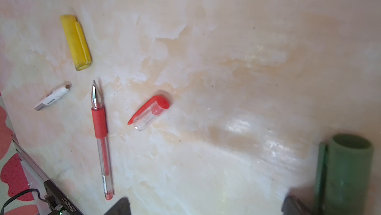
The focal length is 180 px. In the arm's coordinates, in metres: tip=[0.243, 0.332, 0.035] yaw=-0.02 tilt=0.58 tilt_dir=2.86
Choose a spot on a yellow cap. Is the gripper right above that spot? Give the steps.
Yellow cap: at (76, 42)
Going straight down, the gripper lands at: (227, 179)
Gap right in the picture ≈ -0.141 m
Gap up in the picture ≈ 0.075 m
Picture right, in the arm's axes = (cos(yaw), sin(yaw)) = (cos(-0.02), sin(-0.02)) = (1.000, -0.020)
Picture up, in the arm's axes = (-sin(yaw), cos(yaw)) = (0.020, 1.000)
Move = gap right × picture right + gap up × picture up = -0.141 × (1.000, -0.020) + 0.075 × (0.020, 1.000) = (-0.139, 0.078) m
Target = tip + move = (0.243, 0.332) + (-0.139, 0.078) = (0.104, 0.410) m
Length of the move = √((-0.139)² + 0.078²) = 0.159 m
Lined up (within 0.02 m)? 0.159 ≥ 0.02, so no
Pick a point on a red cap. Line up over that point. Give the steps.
Red cap: at (151, 112)
Going straight down, the gripper lands at: (227, 179)
Gap right in the picture ≈ -0.058 m
Gap up in the picture ≈ 0.033 m
Picture right, in the arm's axes = (cos(yaw), sin(yaw)) = (cos(-0.02), sin(-0.02)) = (1.000, -0.020)
Picture up, in the arm's axes = (-sin(yaw), cos(yaw)) = (0.020, 1.000)
Move = gap right × picture right + gap up × picture up = -0.058 × (1.000, -0.020) + 0.033 × (0.020, 1.000) = (-0.057, 0.034) m
Target = tip + move = (0.243, 0.332) + (-0.057, 0.034) = (0.186, 0.366) m
Length of the move = √((-0.057)² + 0.034²) = 0.066 m
Lined up to begin with (within 0.02 m)? 0.066 ≥ 0.02, so no
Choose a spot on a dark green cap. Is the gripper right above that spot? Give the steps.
Dark green cap: at (344, 181)
Going straight down, the gripper lands at: (227, 179)
Gap right in the picture ≈ 0.053 m
Gap up in the picture ≈ 0.030 m
Picture right, in the arm's axes = (cos(yaw), sin(yaw)) = (cos(-0.02), sin(-0.02)) = (1.000, -0.020)
Picture up, in the arm's axes = (-sin(yaw), cos(yaw)) = (0.020, 1.000)
Move = gap right × picture right + gap up × picture up = 0.053 × (1.000, -0.020) + 0.030 × (0.020, 1.000) = (0.054, 0.029) m
Target = tip + move = (0.243, 0.332) + (0.054, 0.029) = (0.297, 0.361) m
Length of the move = √(0.054² + 0.029²) = 0.061 m
Lined up (within 0.02 m)? 0.061 ≥ 0.02, so no
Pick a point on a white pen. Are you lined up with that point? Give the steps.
White pen: at (52, 97)
Going straight down, the gripper lands at: (227, 179)
Gap right in the picture ≈ -0.227 m
Gap up in the picture ≈ 0.015 m
Picture right, in the arm's axes = (cos(yaw), sin(yaw)) = (cos(-0.02), sin(-0.02)) = (1.000, -0.020)
Picture up, in the arm's axes = (-sin(yaw), cos(yaw)) = (0.020, 1.000)
Move = gap right × picture right + gap up × picture up = -0.227 × (1.000, -0.020) + 0.015 × (0.020, 1.000) = (-0.227, 0.020) m
Target = tip + move = (0.243, 0.332) + (-0.227, 0.020) = (0.016, 0.352) m
Length of the move = √((-0.227)² + 0.020²) = 0.228 m
Lined up (within 0.02 m)? 0.228 ≥ 0.02, so no
